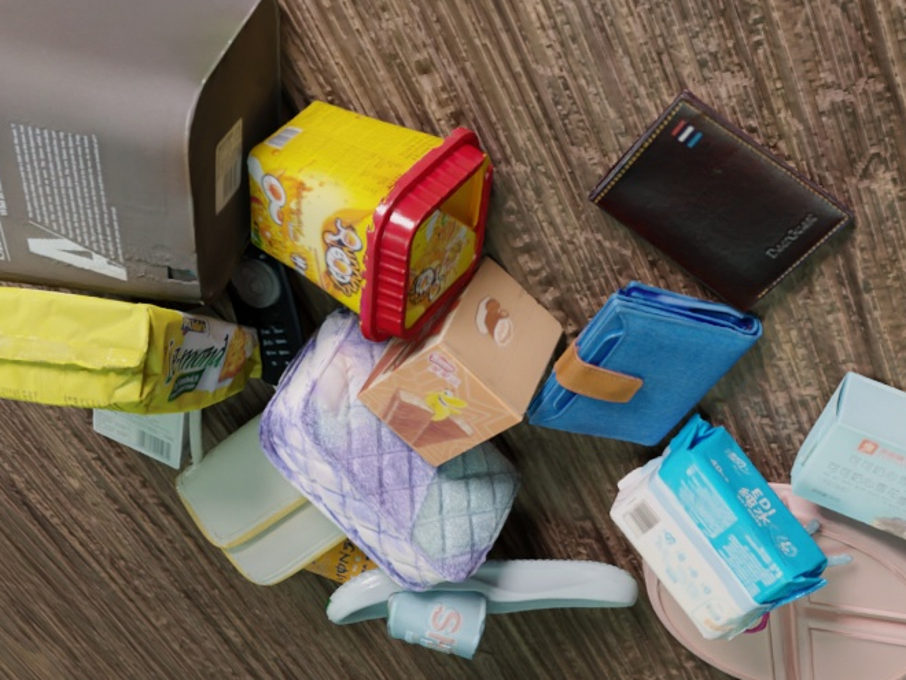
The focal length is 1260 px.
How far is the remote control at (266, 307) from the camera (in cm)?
92.0
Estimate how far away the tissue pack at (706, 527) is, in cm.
85.7
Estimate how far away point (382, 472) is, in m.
0.871
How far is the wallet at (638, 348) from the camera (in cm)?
81.2
